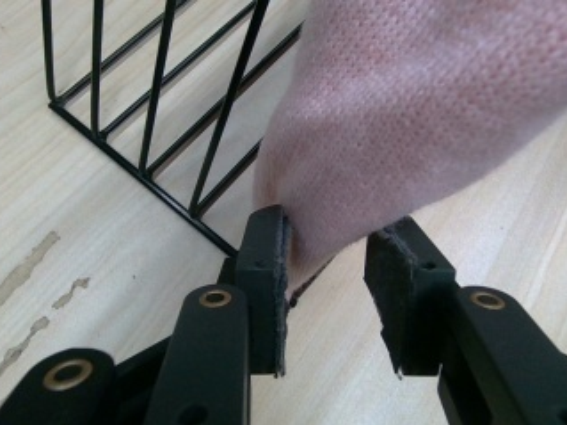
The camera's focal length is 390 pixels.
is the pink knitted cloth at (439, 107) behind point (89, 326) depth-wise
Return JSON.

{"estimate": false}

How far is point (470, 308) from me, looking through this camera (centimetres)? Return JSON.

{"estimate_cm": 6.7}

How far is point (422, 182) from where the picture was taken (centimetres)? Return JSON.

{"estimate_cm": 7.3}

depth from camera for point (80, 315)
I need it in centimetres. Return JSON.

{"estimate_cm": 17.7}

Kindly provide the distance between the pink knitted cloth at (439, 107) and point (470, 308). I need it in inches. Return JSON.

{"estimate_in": 1.4}

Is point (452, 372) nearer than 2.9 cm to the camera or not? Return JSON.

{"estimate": false}

